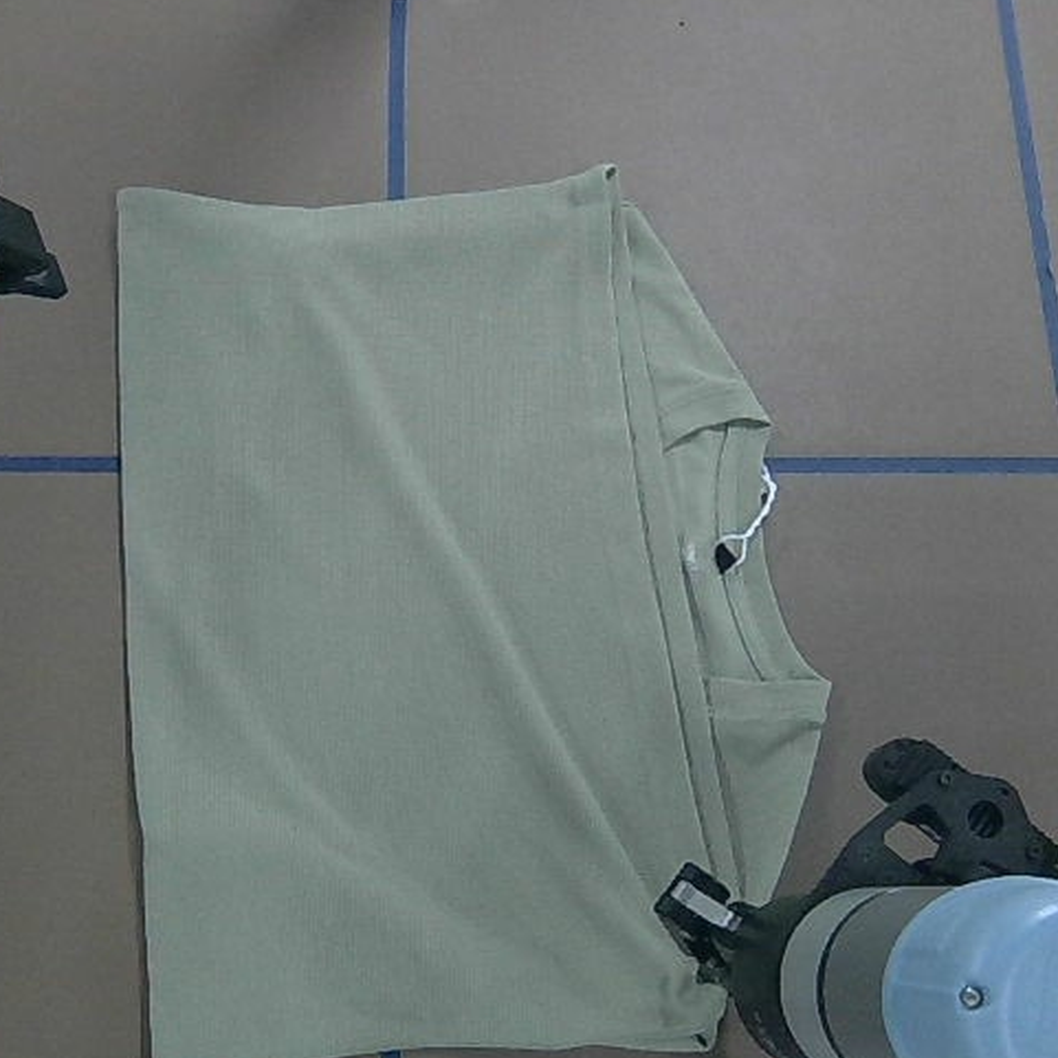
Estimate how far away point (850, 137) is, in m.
0.983
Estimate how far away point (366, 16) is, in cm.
101.6
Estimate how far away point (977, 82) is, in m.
0.999
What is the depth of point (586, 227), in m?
0.936
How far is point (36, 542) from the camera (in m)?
0.885
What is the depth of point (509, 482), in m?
0.891
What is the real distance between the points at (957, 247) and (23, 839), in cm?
66.5
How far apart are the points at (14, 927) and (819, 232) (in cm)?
63.3
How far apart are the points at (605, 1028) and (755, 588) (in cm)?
26.3
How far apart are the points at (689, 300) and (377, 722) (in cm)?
32.8
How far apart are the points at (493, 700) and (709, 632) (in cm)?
12.7
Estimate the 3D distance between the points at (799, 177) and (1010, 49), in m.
0.181
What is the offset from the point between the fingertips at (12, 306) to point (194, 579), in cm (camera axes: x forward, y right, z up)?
8.9, 7.7, -13.2
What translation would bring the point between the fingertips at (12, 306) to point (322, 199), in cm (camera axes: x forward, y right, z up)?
19.4, 14.1, 11.1
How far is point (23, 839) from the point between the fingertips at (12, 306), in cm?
27.7
